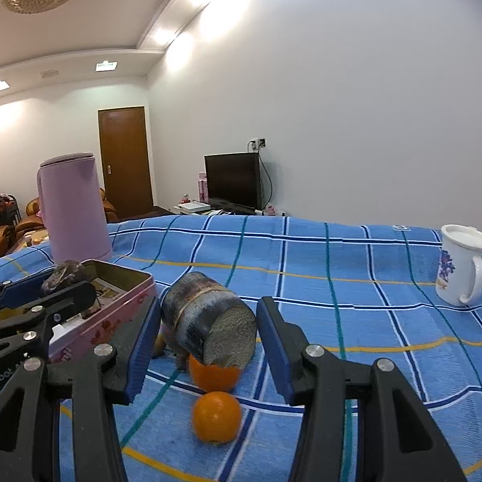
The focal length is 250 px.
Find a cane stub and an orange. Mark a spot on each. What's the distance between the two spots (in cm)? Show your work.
Cane stub: at (209, 320), depth ≈ 10.4 cm
Orange: at (216, 416), depth ≈ 13.5 cm
Difference in the image plane ≈ 8.4 cm
Depth difference = 13.5 − 10.4 = 3.1 cm
Distance = √(difference in the image plane² + depth difference²) = √(8.4² + 3.1²) = 9.0 cm
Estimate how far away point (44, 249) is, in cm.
51.6
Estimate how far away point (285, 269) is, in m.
0.39
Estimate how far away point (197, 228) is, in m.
0.50
